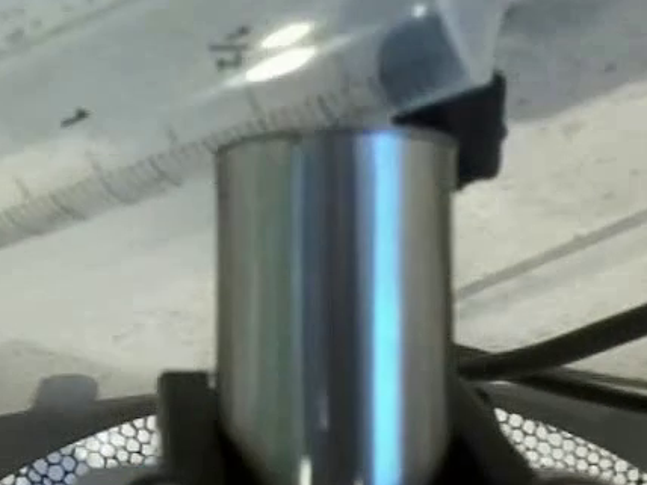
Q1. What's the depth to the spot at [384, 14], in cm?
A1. Approx. 17.0 cm.

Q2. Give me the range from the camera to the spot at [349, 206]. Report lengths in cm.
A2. Approx. 13.6 cm.

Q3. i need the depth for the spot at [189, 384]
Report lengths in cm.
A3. Approx. 16.1 cm.

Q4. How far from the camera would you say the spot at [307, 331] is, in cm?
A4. Approx. 13.4 cm.

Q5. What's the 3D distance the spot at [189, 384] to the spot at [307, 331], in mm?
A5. Approx. 34 mm.

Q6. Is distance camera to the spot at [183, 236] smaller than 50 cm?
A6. Yes.

